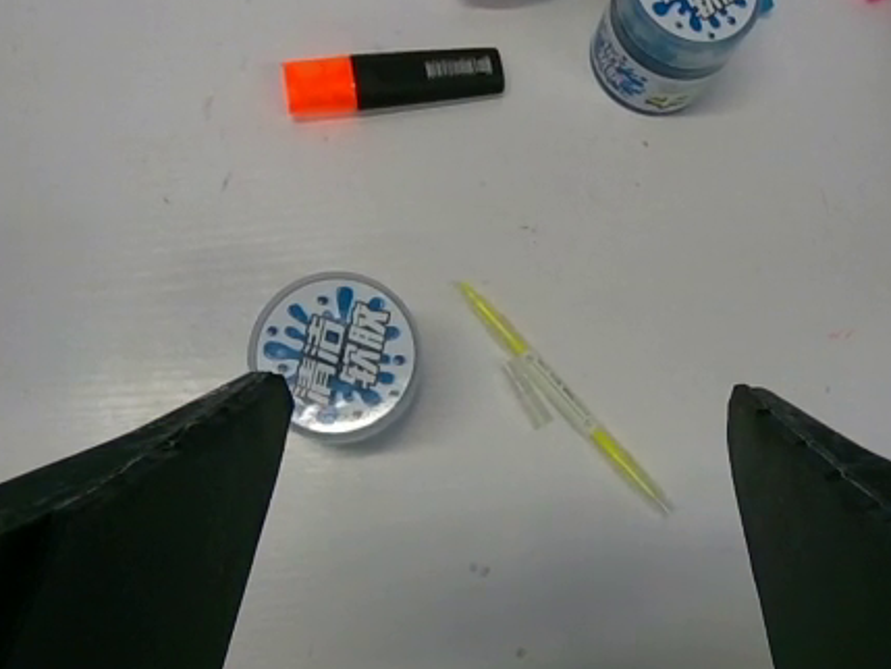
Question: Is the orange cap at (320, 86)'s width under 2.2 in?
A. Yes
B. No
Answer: A

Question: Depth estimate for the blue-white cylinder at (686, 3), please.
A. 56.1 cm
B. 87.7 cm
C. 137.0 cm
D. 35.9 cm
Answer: D

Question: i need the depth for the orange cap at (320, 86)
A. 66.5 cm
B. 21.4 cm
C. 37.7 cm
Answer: C

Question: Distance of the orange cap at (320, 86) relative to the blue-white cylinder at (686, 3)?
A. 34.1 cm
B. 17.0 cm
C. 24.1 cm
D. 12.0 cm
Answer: B

